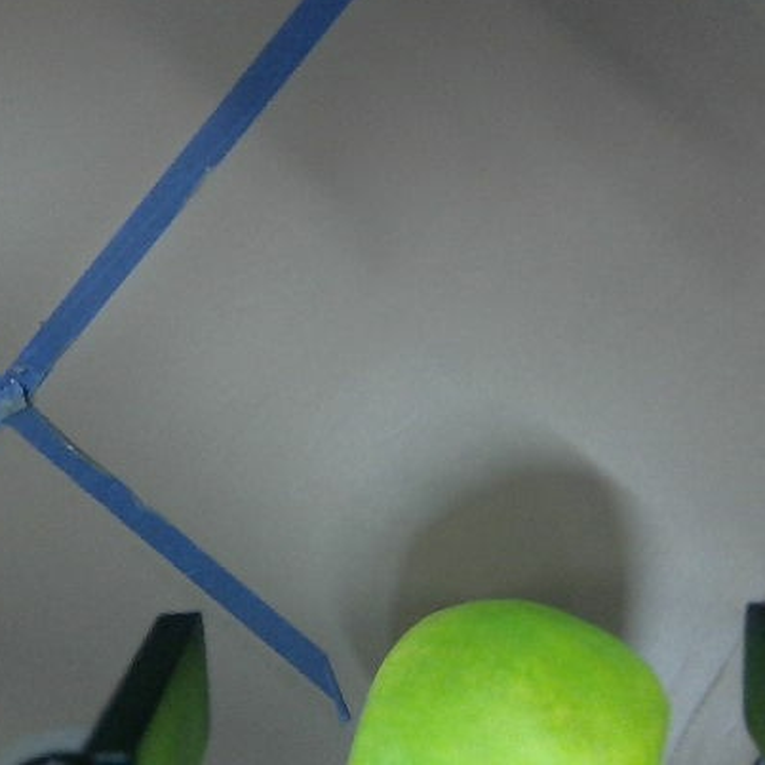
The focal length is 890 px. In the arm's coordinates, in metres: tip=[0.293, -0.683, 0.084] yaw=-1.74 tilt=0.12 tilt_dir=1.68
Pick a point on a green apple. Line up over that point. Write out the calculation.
Green apple: at (495, 680)
Spot straight below the gripper: (481, 468)
Offset right in the image ≈ 0.004 m
Offset up in the image ≈ -0.040 m
Image right, in the arm's axes = (cos(yaw), sin(yaw)) = (cos(-1.74), sin(-1.74)) = (-0.168, -0.986)
Image up, in the arm's axes = (-sin(yaw), cos(yaw)) = (0.986, -0.168)
Move = offset right * image right + offset up * image up = 0.004 * (-0.168, -0.986) + (-0.040) * (0.986, -0.168) = (-0.040, 0.003) m
Target = tip + move = (0.293, -0.683) + (-0.040, 0.003) = (0.253, -0.680) m
Distance to move = sqrt((-0.040)^2 + 0.003^2) = 0.040 m
Already lined up (within 0.02 m)? 0.040 >= 0.02, so no
